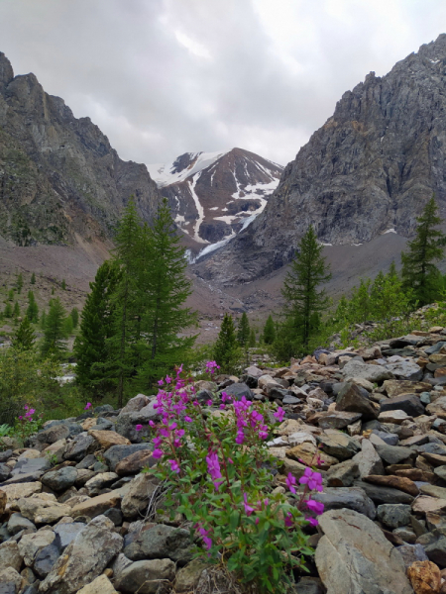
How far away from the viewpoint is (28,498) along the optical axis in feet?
12.0

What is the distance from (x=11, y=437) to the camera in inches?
277

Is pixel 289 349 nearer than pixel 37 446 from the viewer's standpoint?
No

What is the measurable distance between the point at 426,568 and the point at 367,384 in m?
3.87

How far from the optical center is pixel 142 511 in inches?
124

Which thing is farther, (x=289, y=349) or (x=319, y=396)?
(x=289, y=349)

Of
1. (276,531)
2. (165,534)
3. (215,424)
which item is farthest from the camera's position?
(215,424)

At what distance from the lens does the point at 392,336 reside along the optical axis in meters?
10.9

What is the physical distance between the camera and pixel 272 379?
714 centimetres

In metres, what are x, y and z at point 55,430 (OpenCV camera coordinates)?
(-3.34, 2.66, 6.37)

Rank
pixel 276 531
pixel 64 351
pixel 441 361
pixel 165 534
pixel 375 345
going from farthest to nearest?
pixel 64 351
pixel 375 345
pixel 441 361
pixel 165 534
pixel 276 531

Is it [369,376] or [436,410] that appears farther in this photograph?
[369,376]

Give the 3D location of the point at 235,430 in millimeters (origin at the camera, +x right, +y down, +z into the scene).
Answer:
(107, 1147, 2742)

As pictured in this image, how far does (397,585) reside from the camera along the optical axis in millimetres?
2045

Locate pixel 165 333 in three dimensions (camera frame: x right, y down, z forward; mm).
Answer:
(-3203, 1999, 17609)

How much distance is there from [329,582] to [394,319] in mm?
11709

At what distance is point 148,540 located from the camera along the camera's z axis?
2650 millimetres

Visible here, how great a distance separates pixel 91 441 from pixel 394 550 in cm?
435

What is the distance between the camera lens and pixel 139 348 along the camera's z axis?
17125mm

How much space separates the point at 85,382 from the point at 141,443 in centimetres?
1797

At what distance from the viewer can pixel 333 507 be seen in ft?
8.89

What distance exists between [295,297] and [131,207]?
1245 cm

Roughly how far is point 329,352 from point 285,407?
16.3 ft
